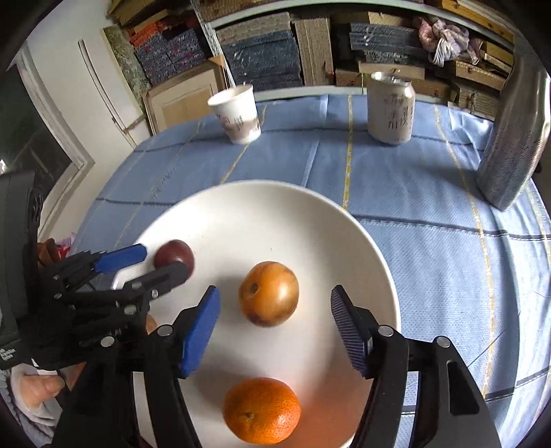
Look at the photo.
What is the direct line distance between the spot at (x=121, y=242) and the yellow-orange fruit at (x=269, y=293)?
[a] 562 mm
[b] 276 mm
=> [b]
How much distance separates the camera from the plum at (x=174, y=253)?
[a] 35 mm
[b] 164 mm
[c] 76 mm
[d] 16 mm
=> [b]
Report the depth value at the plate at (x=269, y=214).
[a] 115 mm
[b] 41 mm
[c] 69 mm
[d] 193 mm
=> [d]
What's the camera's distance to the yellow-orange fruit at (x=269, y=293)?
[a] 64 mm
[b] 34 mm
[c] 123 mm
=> [c]
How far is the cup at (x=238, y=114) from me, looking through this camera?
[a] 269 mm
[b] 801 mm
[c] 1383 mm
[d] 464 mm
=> [a]
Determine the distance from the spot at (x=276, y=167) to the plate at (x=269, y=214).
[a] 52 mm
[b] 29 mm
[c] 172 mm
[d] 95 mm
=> [d]
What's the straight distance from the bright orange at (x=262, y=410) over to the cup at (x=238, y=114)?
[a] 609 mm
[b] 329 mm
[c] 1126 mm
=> [b]
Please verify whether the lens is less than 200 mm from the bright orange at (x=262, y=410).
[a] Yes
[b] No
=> [a]
